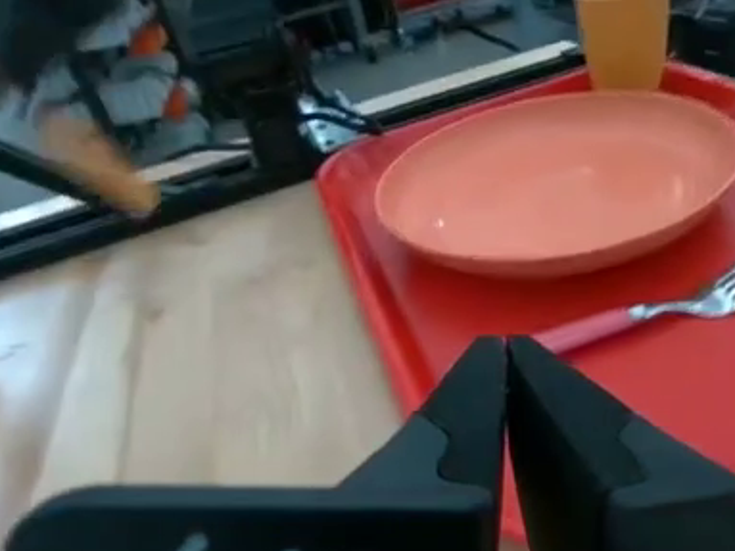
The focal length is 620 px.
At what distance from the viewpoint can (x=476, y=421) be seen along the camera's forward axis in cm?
7.2

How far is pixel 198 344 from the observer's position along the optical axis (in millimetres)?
409

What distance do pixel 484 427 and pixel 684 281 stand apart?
0.305 metres

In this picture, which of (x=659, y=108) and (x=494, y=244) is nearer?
(x=494, y=244)

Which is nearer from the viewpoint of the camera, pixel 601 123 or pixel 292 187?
pixel 601 123

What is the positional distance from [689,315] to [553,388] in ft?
0.870

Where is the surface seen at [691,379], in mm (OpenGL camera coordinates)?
(149, -48, -271)

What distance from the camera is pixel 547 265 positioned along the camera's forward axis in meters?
0.332

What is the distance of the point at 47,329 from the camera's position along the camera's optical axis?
1.572 feet

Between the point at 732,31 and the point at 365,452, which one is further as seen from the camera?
the point at 732,31

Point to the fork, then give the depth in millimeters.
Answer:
(697, 304), 307 millimeters

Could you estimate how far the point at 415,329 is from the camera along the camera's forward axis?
1.174 ft

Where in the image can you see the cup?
(624, 22)

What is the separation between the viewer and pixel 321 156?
23.03 inches

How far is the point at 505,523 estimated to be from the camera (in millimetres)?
223

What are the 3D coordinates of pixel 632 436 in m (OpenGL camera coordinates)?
(0.029, -0.018, -0.065)

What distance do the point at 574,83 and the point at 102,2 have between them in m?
0.464

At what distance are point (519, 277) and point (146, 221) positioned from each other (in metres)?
0.368

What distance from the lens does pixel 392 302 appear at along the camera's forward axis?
14.90 inches

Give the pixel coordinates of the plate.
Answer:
[563, 192]
